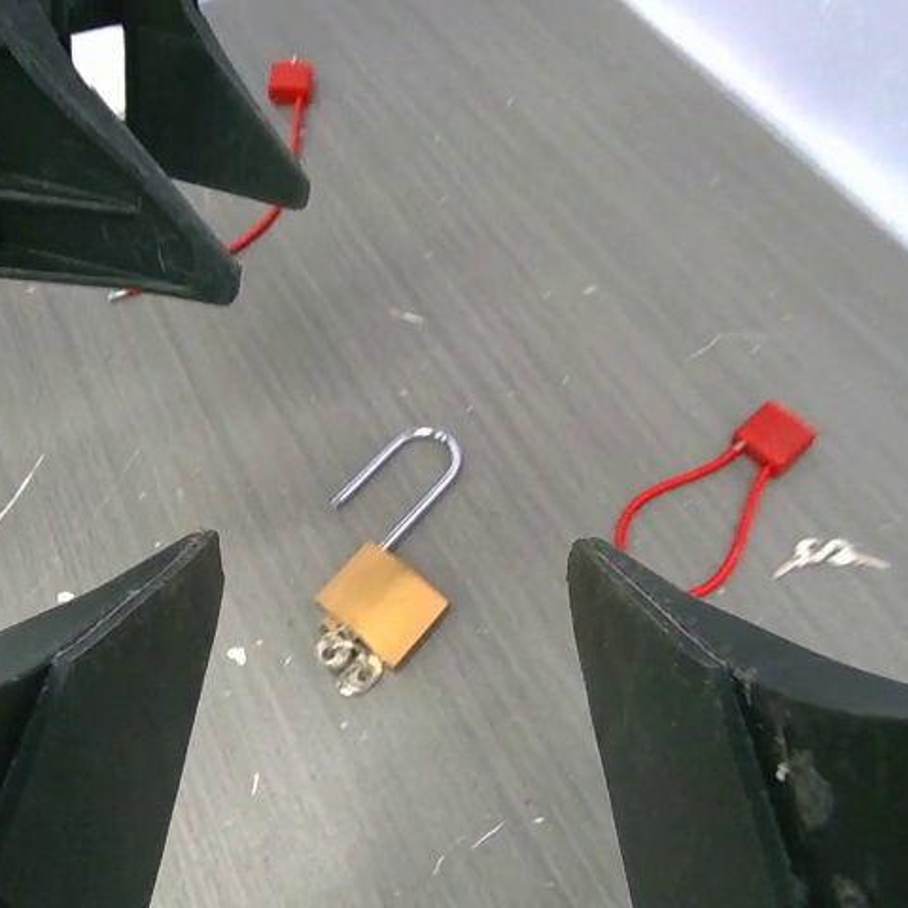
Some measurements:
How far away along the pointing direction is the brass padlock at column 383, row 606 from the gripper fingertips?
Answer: approx. 11 centimetres
